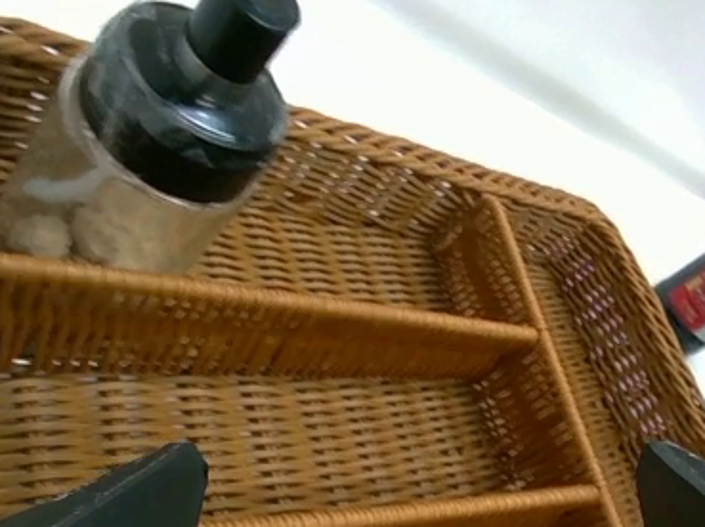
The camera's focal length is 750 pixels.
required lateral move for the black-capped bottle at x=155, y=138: left
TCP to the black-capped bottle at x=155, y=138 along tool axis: 9.8 cm
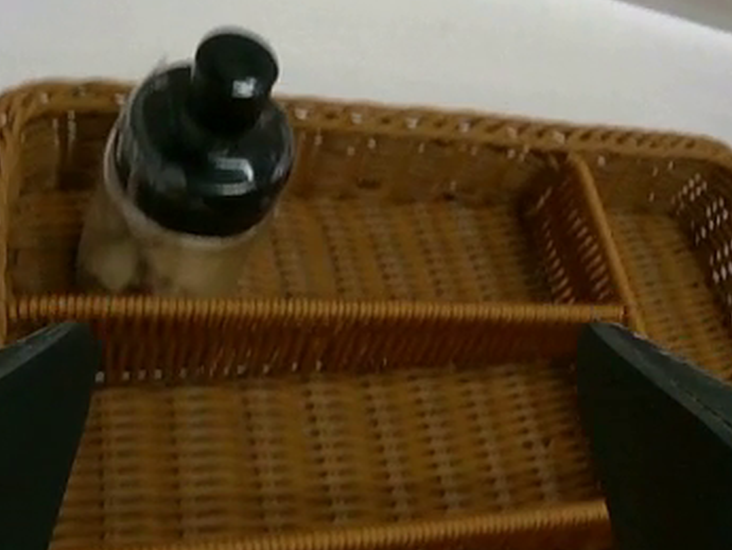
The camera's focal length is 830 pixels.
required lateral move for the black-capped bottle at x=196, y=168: left
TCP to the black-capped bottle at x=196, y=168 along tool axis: 10.1 cm
